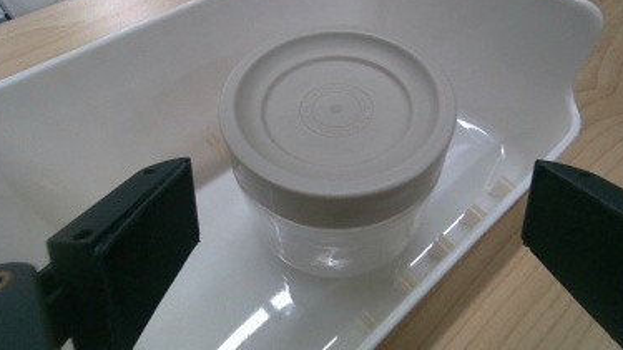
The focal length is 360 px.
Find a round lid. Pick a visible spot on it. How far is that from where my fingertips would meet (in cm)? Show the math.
Where the fingertips would meet: at (359, 175), depth ~ 11.4 cm
Round lid: at (338, 118), depth ~ 12.1 cm
Forward = object depth - fingertip depth = 12.1 - 11.4 = 0.7 cm
Right of the fingertips ~ -0.7 cm
Down from the fingertips ~ -1.8 cm
Total distance = sqrt(forward**2 + right**2 + down**2) = sqrt(0.7**2 + (-0.7)**2 + (-1.8)**2) = 2.1 cm
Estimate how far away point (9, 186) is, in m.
0.141
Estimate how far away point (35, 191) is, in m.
0.150
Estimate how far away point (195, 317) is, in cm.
16.6
